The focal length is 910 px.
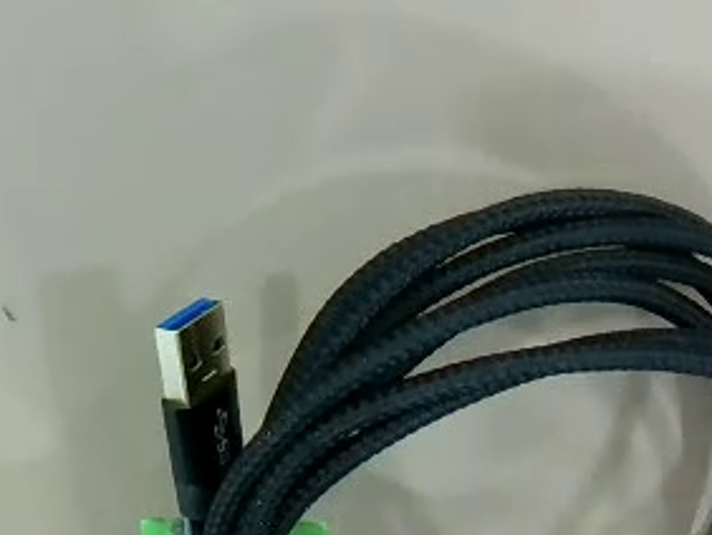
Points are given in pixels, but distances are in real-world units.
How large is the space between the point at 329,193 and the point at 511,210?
3.9 centimetres

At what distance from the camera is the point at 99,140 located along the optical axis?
0.155 metres

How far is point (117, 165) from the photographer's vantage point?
0.515 ft

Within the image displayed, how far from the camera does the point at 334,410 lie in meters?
0.126

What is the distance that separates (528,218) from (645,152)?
43mm

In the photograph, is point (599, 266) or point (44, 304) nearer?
point (599, 266)

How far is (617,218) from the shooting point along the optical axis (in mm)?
136

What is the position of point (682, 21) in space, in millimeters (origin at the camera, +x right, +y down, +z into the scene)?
(61, -45, 157)

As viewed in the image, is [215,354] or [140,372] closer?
[215,354]

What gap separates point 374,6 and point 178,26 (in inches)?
1.33

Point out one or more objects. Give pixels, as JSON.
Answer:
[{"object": "braided cable coil", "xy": [400, 346]}]

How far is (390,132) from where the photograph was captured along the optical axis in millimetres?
159

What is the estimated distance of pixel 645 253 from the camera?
0.464 feet

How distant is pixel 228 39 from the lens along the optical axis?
5.99 inches

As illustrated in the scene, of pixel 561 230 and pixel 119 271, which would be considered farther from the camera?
pixel 119 271

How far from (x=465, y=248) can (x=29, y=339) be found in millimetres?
86

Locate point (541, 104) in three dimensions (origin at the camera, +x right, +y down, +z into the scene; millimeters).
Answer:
(33, -29, 159)

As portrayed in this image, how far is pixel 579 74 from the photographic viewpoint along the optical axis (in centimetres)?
15.8
